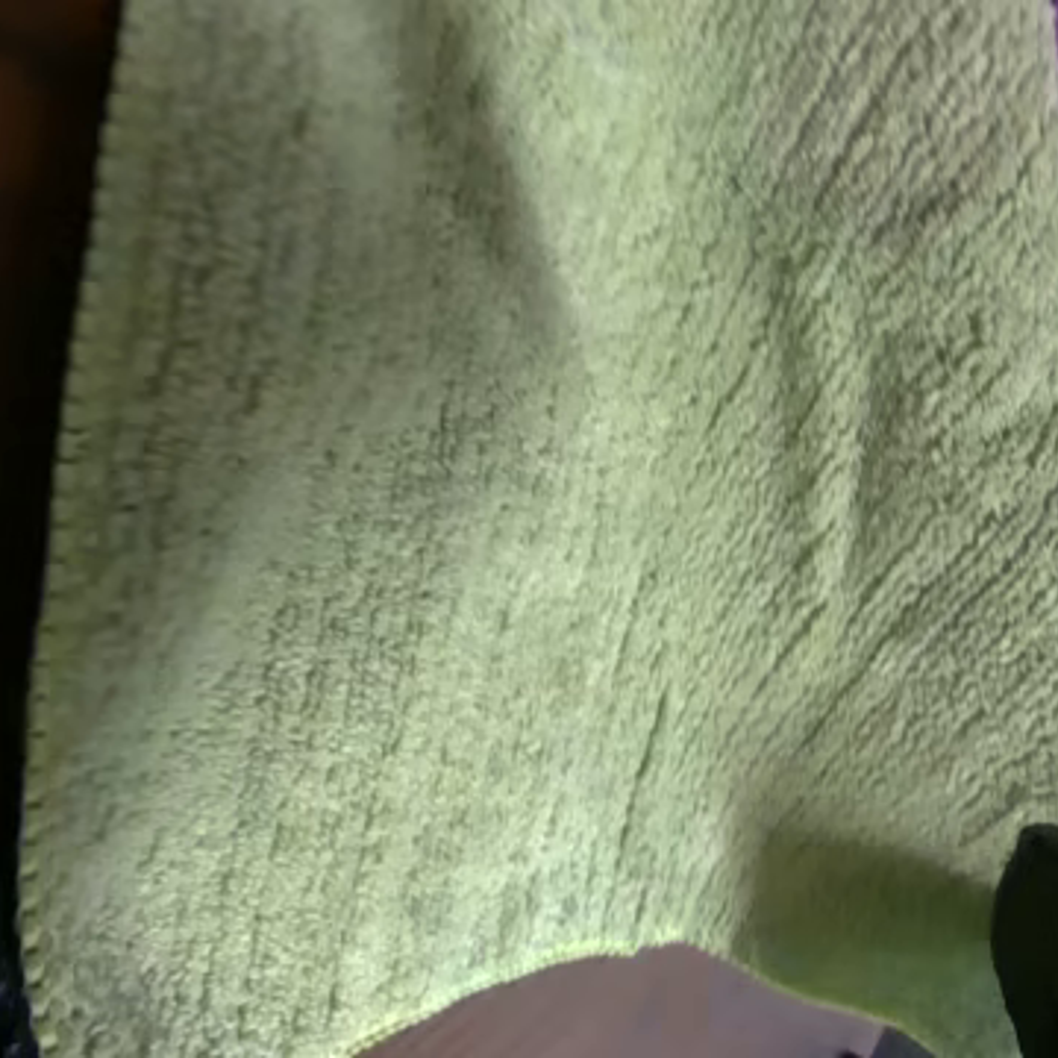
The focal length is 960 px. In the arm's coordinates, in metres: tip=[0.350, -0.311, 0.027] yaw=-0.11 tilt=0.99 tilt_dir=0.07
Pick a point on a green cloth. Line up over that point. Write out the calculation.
Green cloth: pixel (609, 606)
Going straight down, the gripper lands at: (247, 752)
Gap right in the image ≈ 0.081 m
Gap up in the image ≈ -0.006 m, after correcting for the viewing angle (in raw pixels, the point is above the landing spot)
Image right, in the arm's axes = (cos(yaw), sin(yaw)) = (cos(-0.11), sin(-0.11)) = (0.994, -0.110)
Image up, in the arm's axes = (-sin(yaw), cos(yaw)) = (0.110, 0.994)
Move = gap right * image right + gap up * image up = 0.081 * (0.994, -0.110) + (-0.006) * (0.110, 0.994) = (0.080, -0.015) m
Target = tip + move = (0.350, -0.311) + (0.080, -0.015) = (0.430, -0.326) m
Length of the move = sqrt(0.080^2 + (-0.015)^2) = 0.081 m
Lined up already (within 0.02 m)? 0.081 >= 0.02, so no
